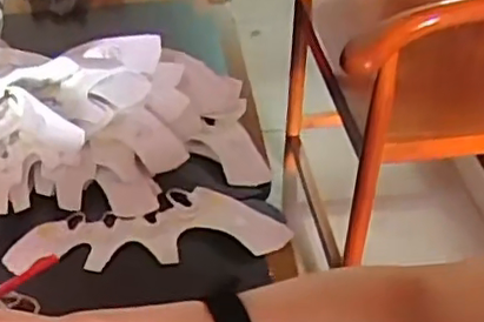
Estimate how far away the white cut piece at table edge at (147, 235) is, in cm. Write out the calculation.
Edges: (2, 261), (291, 231)
True size: about 24.1 cm
Size in the image = sqrt((291 - 2)^2 + (261 - 231)^2) = 291 px
Focal length: about 710 px
Distance = focal length * true size / size in the image = 710 * 24.1 / 291 = 58.8 cm
